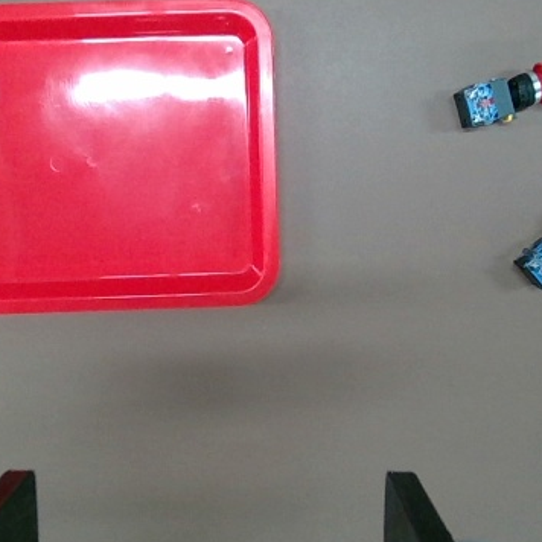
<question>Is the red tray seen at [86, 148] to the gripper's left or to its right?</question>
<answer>I'd say left.</answer>
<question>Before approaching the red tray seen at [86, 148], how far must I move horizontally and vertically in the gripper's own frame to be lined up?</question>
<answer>Shift 5.4 in left and 5.2 in up.</answer>
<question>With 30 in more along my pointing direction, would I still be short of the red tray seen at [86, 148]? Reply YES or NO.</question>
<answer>NO</answer>
